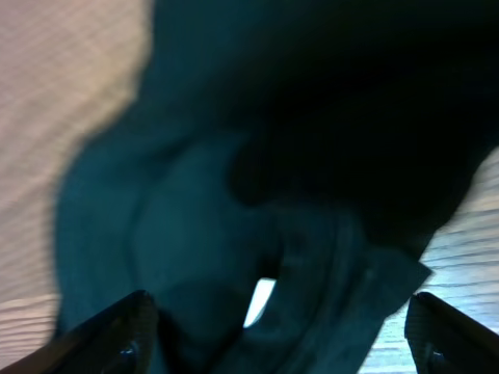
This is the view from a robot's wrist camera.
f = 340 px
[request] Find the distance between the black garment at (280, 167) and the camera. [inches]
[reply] ~6.6 inches
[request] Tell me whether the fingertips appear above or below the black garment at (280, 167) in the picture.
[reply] below
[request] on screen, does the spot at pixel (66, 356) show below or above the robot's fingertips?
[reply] below
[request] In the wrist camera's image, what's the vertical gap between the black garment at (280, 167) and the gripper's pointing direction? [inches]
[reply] 0.4 inches up
